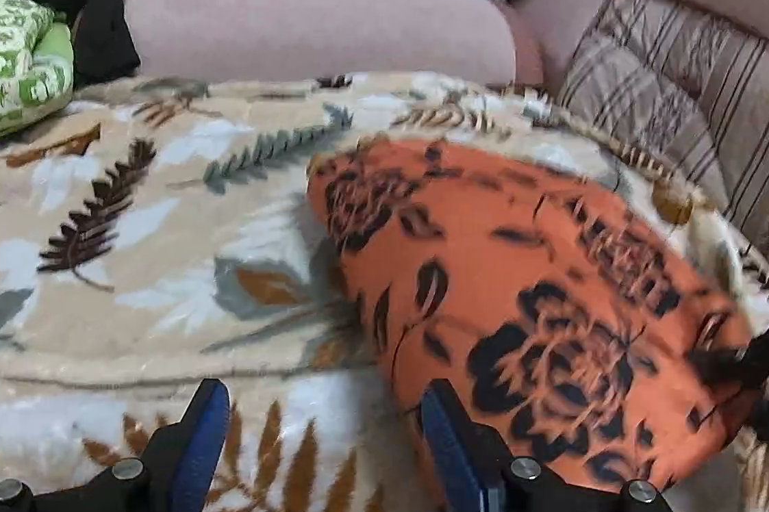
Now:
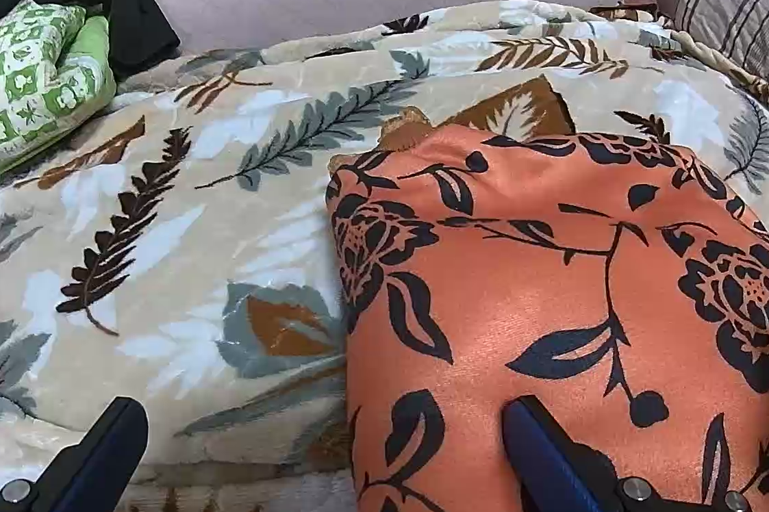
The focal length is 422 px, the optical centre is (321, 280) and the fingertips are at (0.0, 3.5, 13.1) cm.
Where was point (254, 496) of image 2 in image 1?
[270, 395]
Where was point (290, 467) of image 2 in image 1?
[296, 371]
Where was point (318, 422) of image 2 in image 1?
[313, 341]
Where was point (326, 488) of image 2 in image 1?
[329, 382]
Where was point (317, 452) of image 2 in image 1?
[316, 360]
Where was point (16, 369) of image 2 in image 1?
out of view
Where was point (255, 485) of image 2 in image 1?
[270, 387]
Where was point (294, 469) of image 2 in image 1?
[298, 374]
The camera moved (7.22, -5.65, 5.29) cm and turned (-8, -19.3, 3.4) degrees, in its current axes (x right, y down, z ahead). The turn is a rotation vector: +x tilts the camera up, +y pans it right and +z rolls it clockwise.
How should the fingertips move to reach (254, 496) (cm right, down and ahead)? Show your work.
In image 1: (270, 395)
Lens distortion: large, but it mostly cancels out here
Corrected for the turn = (270, 395) rotated by (8, 19.3, -3.4) degrees = (419, 333)
Disparity in x = 419 - 254 = 165 px
Pixels from centre = 419 - 321 = 98 px
Depth = (focal length * move right - pixels from centre * move ahead) / disparity = (422 * 7.22 - 98 * 5.29) / 165 = (3046.84 - 518.42) / 165 = 2528.42 / 165 = 15.3 cm
Right of the camera: about -2.7 cm
Down from the camera: about 8.8 cm
From the fingertips = (right, down, depth) - fingertips = (-2.7, 8.8, 15.3) - (0.0, 3.5, 13.1) = (-2.7, 5.3, 2.2) cm
Would the fingertips close on that exact spot? no
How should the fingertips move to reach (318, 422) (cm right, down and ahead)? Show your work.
In image 1: (313, 341)
Lens distortion: small
Corrected for the turn = (313, 341) rotated by (8, 19.3, -3.4) degrees = (461, 279)
Disparity in x = 461 - 318 = 143 px
Pixels from centre = 461 - 321 = 140 px
Depth = (focal length * move right - pixels from centre * move ahead) / disparity = (422 * 7.22 - 140 * 5.29) / 143 = (3046.84 - 740.6) / 143 = 2306.24 / 143 = 16.1 cm
Right of the camera: about -0.1 cm
Down from the camera: about 5.7 cm
From the fingertips = (right, down, depth) - fingertips = (-0.1, 5.7, 16.1) - (0.0, 3.5, 13.1) = (-0.1, 2.2, 3.0) cm
Would the fingertips close on that exact spot? no
